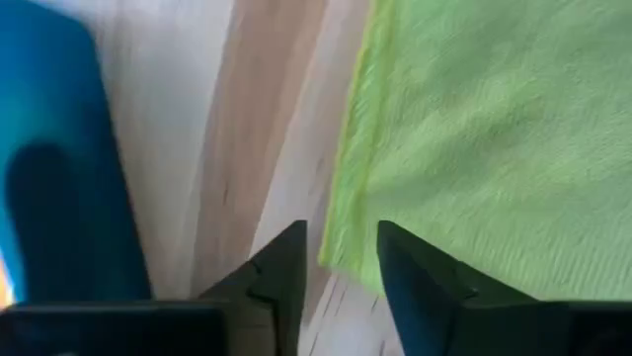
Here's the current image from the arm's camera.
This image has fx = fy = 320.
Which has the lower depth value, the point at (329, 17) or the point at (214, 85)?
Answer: Going with the point at (329, 17).
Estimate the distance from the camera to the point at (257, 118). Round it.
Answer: The camera is 15 centimetres from the point at (257, 118).
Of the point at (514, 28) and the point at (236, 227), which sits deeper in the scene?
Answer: The point at (236, 227) is the more distant one.
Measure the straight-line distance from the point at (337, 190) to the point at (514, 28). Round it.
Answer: About 9 centimetres apart.
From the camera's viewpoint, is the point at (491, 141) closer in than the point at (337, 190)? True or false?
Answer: true
